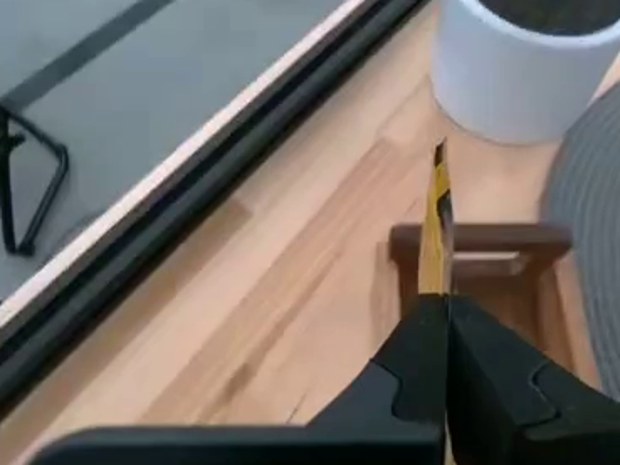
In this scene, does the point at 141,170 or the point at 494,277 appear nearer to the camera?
the point at 494,277

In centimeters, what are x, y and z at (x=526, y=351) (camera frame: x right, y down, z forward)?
(3.1, 1.7, 7.4)

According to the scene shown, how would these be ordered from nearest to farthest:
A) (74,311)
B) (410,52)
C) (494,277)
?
(494,277)
(74,311)
(410,52)

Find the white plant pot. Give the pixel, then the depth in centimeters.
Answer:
(531, 31), 23.2 centimeters

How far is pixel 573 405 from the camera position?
59 millimetres

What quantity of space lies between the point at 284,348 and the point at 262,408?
0.088 feet

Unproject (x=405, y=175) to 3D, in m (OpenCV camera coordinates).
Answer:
(0.051, -0.030, 0.283)

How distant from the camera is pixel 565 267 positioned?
20.1cm

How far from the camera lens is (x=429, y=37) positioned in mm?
326

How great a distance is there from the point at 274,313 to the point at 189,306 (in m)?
0.039

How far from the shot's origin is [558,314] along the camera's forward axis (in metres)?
0.199

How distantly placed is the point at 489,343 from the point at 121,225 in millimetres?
212

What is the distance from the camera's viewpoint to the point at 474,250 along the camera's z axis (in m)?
0.197

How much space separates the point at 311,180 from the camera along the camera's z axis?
11.21 inches

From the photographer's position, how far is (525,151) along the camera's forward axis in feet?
0.935

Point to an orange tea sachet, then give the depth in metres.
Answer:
[436,232], 0.117 metres

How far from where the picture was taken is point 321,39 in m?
0.306

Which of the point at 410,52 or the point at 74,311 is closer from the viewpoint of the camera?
the point at 74,311

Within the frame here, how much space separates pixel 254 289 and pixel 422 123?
12.9cm
